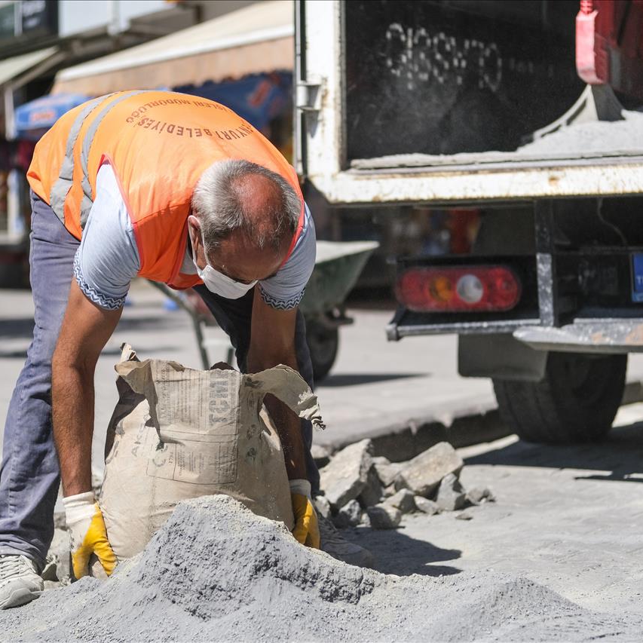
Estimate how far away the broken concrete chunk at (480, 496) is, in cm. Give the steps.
Edges: (466, 498), (492, 492)
Physical span ~ 10.4 cm
Apparent span = sqrt((492 - 466)**2 + (498 - 492)**2) = 27 px
Focal length ~ 1140 px
Depth = focal length * physical span / apparent span = 1140 * 10.4 / 27 = 439.1 cm
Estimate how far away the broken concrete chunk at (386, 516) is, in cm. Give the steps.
Edges: (367, 515), (402, 515)
Physical span ~ 12.1 cm
Apparent span = 402 - 367 = 35 px
Depth = focal length * physical span / apparent span = 1140 * 12.1 / 35 = 394.1 cm
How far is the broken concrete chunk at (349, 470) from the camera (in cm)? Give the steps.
Edges: (320, 487), (371, 449)
Physical span ~ 22.5 cm
Apparent span = sqrt((371 - 320)**2 + (487 - 449)**2) = 64 px
Depth = focal length * physical span / apparent span = 1140 * 22.5 / 64 = 400.8 cm
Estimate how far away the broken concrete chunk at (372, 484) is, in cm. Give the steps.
Edges: (376, 469), (363, 506)
Physical span ~ 14.4 cm
Apparent span = sqrt((376 - 363)**2 + (506 - 469)**2) = 39 px
Depth = focal length * physical span / apparent span = 1140 * 14.4 / 39 = 420.9 cm
